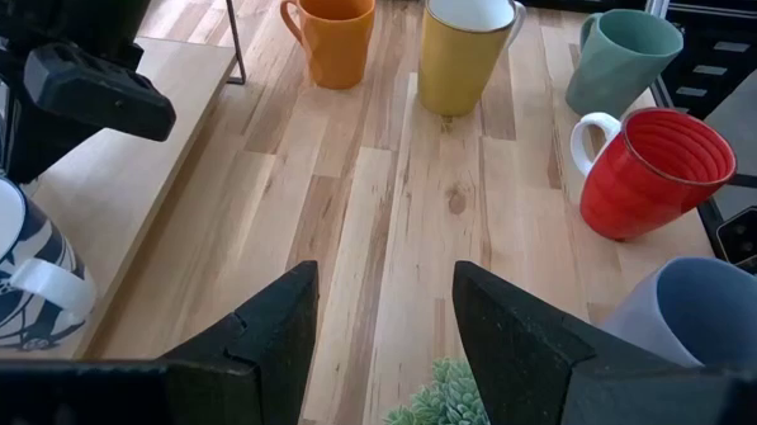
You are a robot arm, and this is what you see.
Prompt: Left or right: which way must the jaws travel to line up with the blue-patterned mug at [19, 286]?
Response: left

Prompt: Check the wrist cam and decide if the hand goes up or down to aim at the blue-patterned mug at [19, 286].
Response: down

Prompt: In this picture, how far from the camera is the blue-patterned mug at [19, 286] (mm)? Leave out the unit.
Response: 214

